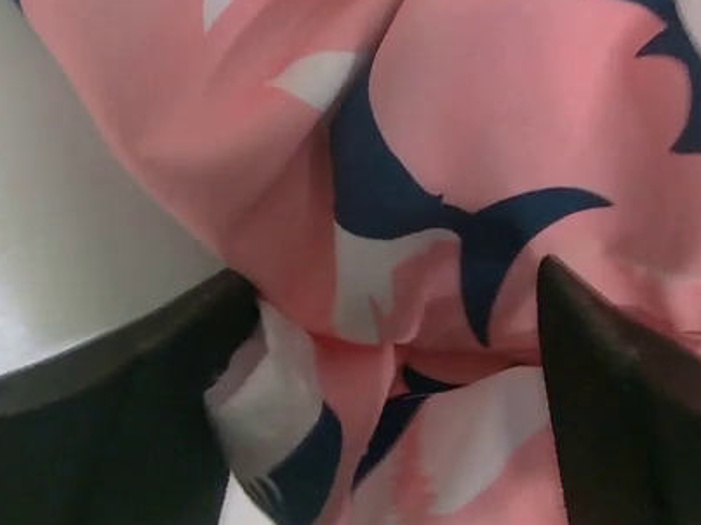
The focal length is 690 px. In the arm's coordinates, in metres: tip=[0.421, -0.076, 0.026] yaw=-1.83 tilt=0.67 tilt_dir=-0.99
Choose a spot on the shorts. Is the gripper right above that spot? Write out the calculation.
Shorts: at (444, 115)
Going straight down, the gripper lands at: (396, 267)
Error right in the image ~ -0.003 m
Error up in the image ~ 0.041 m
Image right, in the arm's axes = (cos(yaw), sin(yaw)) = (cos(-1.83), sin(-1.83)) = (-0.256, -0.967)
Image up, in the arm's axes = (-sin(yaw), cos(yaw)) = (0.967, -0.256)
Move = error right * image right + error up * image up = -0.003 * (-0.256, -0.967) + 0.041 * (0.967, -0.256) = (0.040, -0.008) m
Target = tip + move = (0.421, -0.076) + (0.040, -0.008) = (0.461, -0.084) m
Distance to move = sqrt(0.040**2 + (-0.008)**2) = 0.041 m
Lined up (within 0.02 m)? 0.041 >= 0.02, so no
